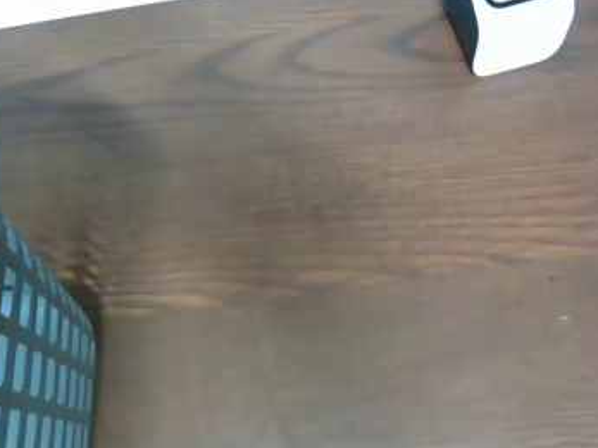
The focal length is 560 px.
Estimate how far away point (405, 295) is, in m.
0.49
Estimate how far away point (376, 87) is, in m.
0.55
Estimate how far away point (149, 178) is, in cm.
54.8
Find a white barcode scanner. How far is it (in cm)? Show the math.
Pixel: (512, 26)
Edges: (457, 34), (566, 34)
Apparent size = 566 - 457 = 109 px
True size ~ 9.6 cm
Depth = focal length * true size / apparent size = 560 * 9.6 / 109 = 49.3 cm
